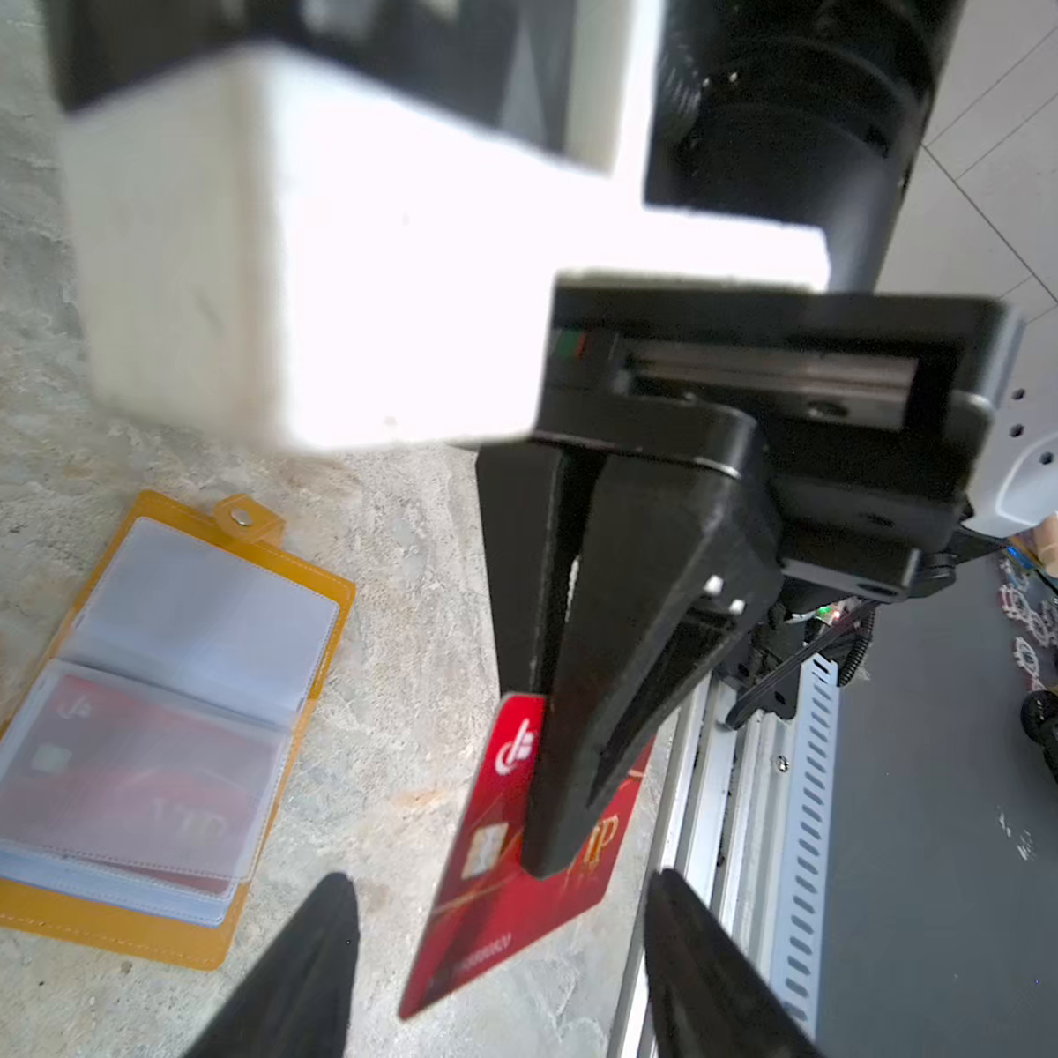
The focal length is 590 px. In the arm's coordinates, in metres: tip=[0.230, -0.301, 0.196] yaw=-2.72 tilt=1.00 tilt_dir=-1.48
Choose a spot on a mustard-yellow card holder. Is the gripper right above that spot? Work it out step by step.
Mustard-yellow card holder: pixel (195, 935)
Going straight down, the gripper lands at: (461, 902)
Error right in the image ≈ -0.032 m
Error up in the image ≈ -0.015 m
Image right, in the arm's axes = (cos(yaw), sin(yaw)) = (cos(-2.72), sin(-2.72)) = (-0.912, -0.409)
Image up, in the arm's axes = (-sin(yaw), cos(yaw)) = (0.409, -0.912)
Move = error right × image right + error up × image up = -0.032 × (-0.912, -0.409) + (-0.015) × (0.409, -0.912) = (0.023, 0.027) m
Goal = tip + move = (0.230, -0.301) + (0.023, 0.027) = (0.253, -0.274) m
Length of the move = √(0.023² + 0.027²) = 0.035 m
Lined up (within 0.02 m)? 0.035 ≥ 0.02, so no
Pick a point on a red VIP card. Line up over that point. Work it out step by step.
Red VIP card: pixel (470, 944)
Going straight down, the gripper lands at: (461, 902)
Error right in the image ≈ 0.006 m
Error up in the image ≈ -0.007 m
Image right, in the arm's axes = (cos(yaw), sin(yaw)) = (cos(-2.72), sin(-2.72)) = (-0.912, -0.409)
Image up, in the arm's axes = (-sin(yaw), cos(yaw)) = (0.409, -0.912)
Move = error right × image right + error up × image up = 0.006 × (-0.912, -0.409) + (-0.007) × (0.409, -0.912) = (-0.008, 0.004) m
Goal = tip + move = (0.230, -0.301) + (-0.008, 0.004) = (0.222, -0.297) m
Length of the move = √((-0.008)² + 0.004²) = 0.009 m
Lined up to begin with (within 0.02 m)? 0.009 < 0.02, so yes
